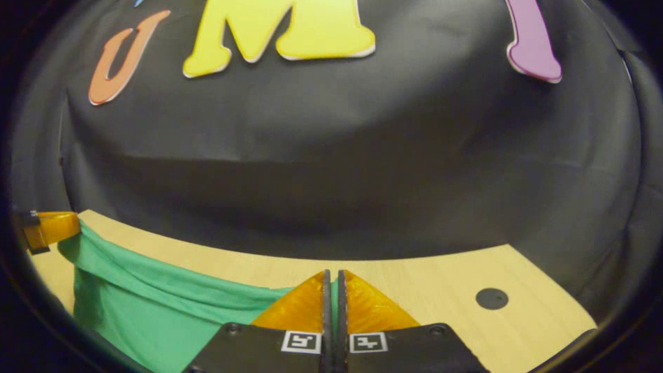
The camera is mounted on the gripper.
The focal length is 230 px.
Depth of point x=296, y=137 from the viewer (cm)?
30 centimeters
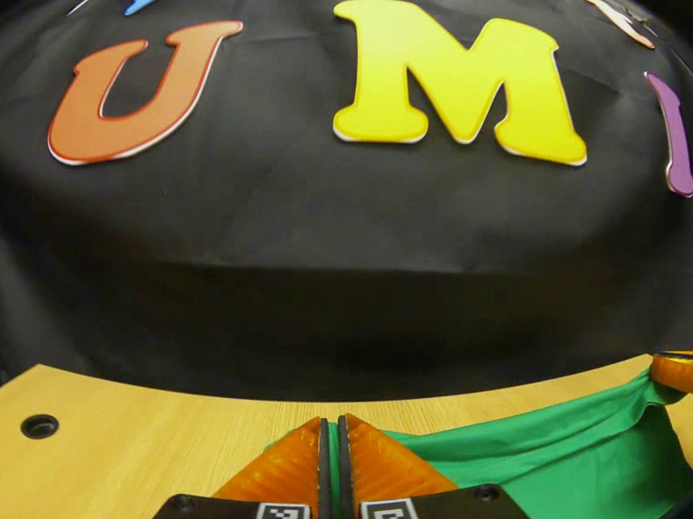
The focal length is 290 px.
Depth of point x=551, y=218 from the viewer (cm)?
34 centimeters
